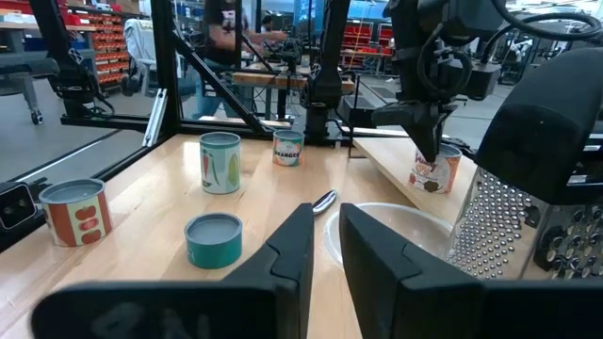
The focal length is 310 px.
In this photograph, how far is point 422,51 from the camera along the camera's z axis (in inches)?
13.64

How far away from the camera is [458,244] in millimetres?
219

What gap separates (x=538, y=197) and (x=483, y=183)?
3.6 cm

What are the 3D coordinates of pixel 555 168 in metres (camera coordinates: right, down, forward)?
(0.126, 0.000, 0.148)

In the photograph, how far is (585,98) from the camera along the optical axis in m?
0.14

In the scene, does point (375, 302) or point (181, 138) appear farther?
point (181, 138)

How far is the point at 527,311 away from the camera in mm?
34

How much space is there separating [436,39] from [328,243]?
0.25 metres

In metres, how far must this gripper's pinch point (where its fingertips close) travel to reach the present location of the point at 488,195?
0.13

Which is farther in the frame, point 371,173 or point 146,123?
point 146,123

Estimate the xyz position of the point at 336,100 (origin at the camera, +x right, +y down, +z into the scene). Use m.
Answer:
(0.085, -0.158, 0.703)

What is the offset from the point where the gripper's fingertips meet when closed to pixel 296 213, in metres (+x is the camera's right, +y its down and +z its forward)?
(-0.012, -0.005, -0.016)

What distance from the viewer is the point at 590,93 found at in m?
0.14

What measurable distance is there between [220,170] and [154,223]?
12.3 cm

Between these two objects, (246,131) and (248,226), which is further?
(246,131)

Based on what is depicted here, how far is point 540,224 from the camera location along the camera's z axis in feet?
0.53

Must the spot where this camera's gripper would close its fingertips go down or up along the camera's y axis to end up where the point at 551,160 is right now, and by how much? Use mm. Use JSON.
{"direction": "up", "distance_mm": 23}

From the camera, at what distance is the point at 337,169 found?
0.62m

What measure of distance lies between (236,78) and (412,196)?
1.65 metres

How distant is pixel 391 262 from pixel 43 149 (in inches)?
131.99

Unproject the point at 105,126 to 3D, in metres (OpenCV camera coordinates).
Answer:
(-0.506, -0.110, 0.786)

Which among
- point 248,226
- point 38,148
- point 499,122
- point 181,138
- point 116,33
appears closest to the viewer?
point 499,122

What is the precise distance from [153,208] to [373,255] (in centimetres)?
43.5

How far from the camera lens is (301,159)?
25.26 inches

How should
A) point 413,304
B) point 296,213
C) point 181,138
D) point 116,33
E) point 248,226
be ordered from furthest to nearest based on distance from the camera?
point 116,33 → point 181,138 → point 248,226 → point 296,213 → point 413,304

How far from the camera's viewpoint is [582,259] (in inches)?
7.02

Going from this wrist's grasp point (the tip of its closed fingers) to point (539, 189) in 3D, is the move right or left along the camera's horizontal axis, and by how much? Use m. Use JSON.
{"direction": "right", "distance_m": 0.112}
